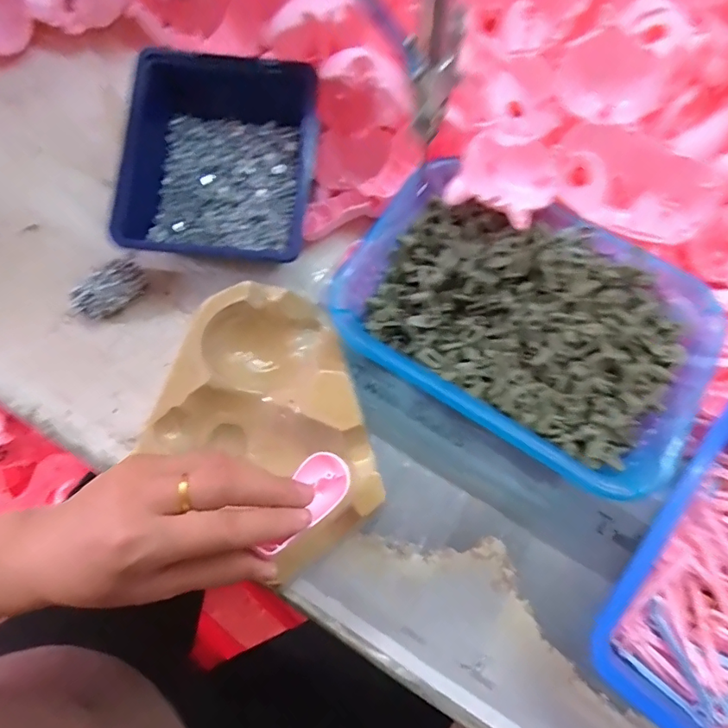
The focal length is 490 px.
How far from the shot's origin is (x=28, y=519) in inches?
10.18

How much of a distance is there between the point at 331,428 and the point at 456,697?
0.194 metres

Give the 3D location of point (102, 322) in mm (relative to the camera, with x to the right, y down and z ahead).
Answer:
(-212, -34, 397)

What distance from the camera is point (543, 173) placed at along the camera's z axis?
14.70 inches

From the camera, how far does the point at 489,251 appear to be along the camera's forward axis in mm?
365

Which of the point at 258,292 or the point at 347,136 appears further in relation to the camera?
the point at 347,136

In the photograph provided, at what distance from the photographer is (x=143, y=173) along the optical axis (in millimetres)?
388

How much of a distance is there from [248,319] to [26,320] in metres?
0.195

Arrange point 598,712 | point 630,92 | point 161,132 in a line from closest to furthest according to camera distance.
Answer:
point 598,712 → point 630,92 → point 161,132

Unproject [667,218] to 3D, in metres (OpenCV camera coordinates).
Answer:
(0.230, -0.110, 0.377)

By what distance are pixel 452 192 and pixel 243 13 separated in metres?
0.266

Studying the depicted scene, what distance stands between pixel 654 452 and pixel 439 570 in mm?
170

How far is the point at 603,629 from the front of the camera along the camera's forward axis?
291 millimetres

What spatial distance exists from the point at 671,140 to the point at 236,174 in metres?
0.349

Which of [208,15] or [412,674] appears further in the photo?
[208,15]

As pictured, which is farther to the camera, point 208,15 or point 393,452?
point 208,15

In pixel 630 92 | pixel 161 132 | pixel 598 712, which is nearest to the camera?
pixel 598 712

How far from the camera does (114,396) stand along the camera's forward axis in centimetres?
37.6

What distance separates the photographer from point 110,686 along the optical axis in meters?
0.331

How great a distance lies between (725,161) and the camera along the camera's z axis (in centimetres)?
38.3

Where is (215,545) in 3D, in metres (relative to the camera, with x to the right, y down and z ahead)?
(-0.071, 0.087, 0.236)

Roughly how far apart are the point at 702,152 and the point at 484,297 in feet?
0.677

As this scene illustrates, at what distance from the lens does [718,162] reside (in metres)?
0.384
